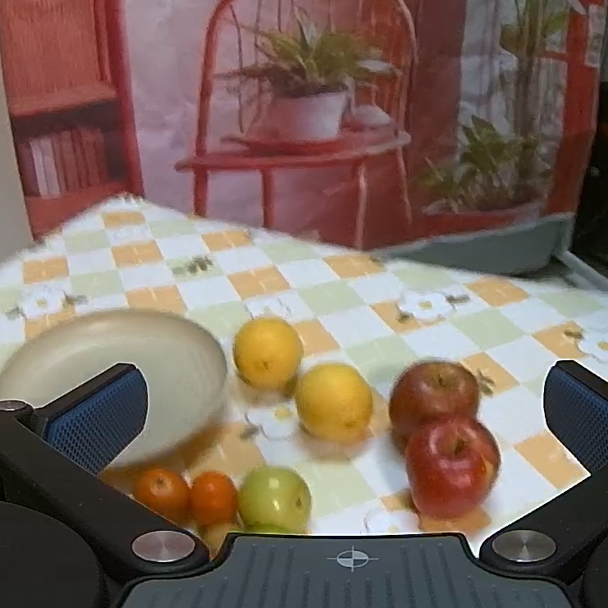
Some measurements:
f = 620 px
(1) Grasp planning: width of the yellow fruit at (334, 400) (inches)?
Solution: 2.2 in
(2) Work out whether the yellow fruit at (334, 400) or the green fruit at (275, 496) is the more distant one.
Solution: the yellow fruit
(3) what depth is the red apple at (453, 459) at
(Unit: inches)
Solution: 13.8 in
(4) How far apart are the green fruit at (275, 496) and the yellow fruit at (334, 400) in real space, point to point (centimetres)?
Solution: 9.2 cm
